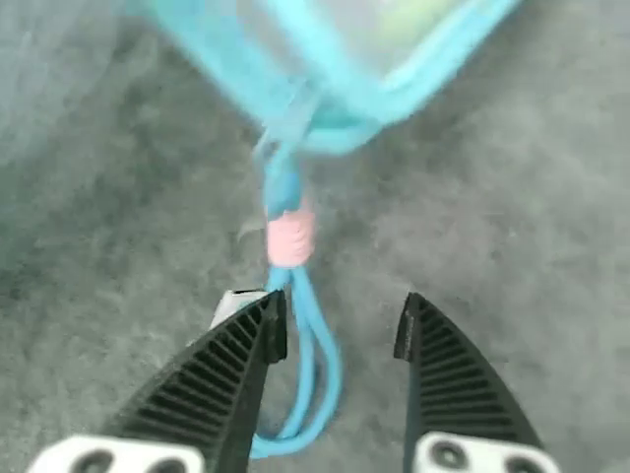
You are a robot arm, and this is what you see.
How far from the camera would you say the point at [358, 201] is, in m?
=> 0.197
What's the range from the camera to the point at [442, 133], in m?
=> 0.205
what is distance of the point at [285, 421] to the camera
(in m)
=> 0.185
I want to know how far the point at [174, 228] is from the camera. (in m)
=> 0.188
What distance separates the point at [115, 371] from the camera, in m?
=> 0.181
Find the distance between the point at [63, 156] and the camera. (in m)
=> 0.187
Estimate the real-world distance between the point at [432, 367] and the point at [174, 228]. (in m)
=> 0.129
